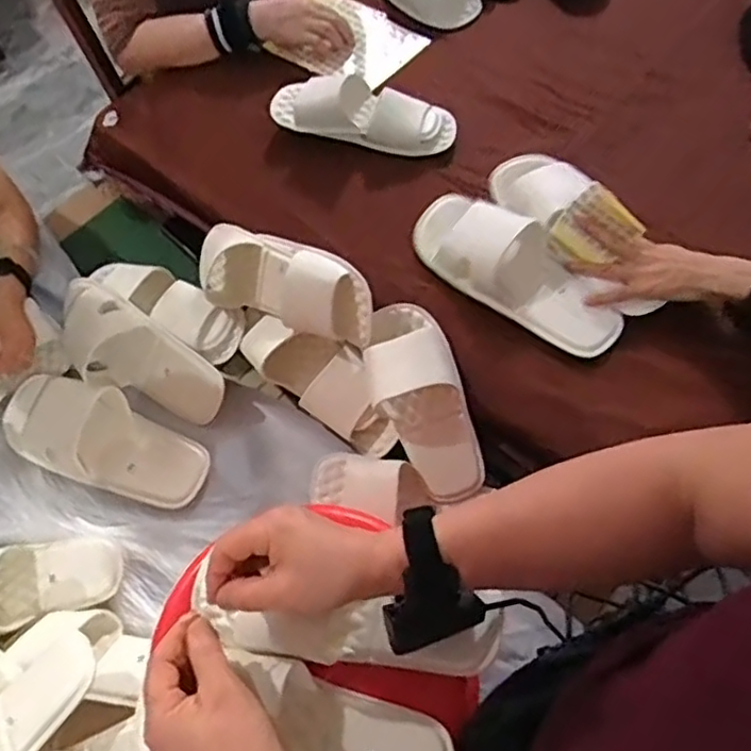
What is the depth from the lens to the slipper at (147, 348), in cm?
90.9
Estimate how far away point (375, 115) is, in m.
0.921
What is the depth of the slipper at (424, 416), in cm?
81.3
